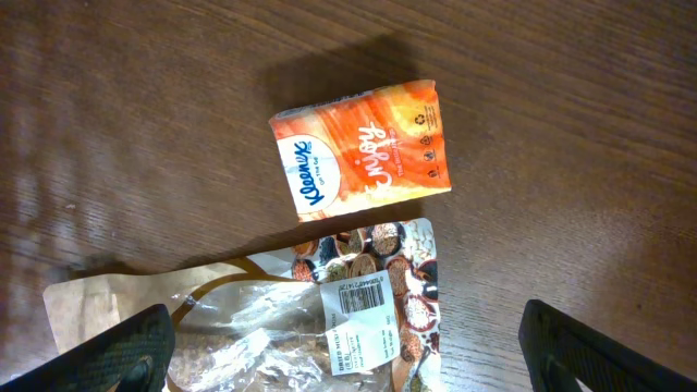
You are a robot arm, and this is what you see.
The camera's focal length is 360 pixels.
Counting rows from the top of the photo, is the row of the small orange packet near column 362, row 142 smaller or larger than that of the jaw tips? smaller
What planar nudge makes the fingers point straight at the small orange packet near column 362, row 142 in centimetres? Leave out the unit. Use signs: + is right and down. (0.6, -2.4)
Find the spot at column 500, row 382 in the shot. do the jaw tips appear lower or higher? higher
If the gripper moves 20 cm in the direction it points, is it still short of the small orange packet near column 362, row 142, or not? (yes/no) no
